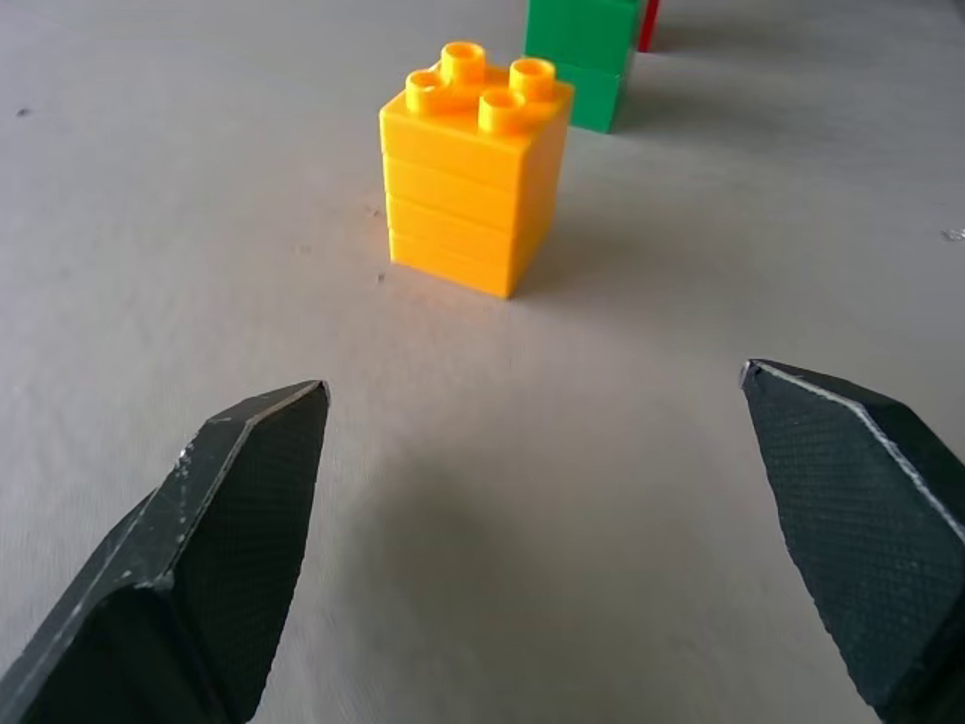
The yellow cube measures 0.04 m across.
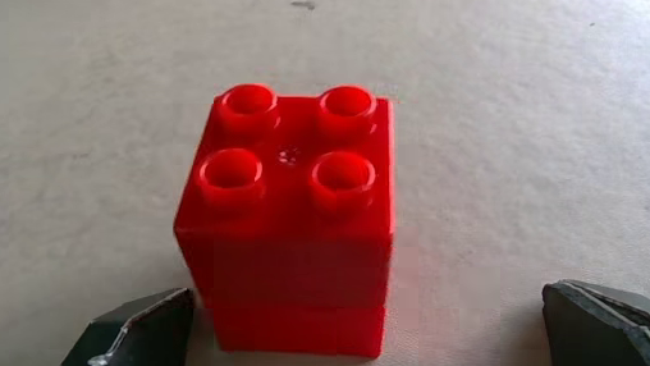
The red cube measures 0.03 m across.
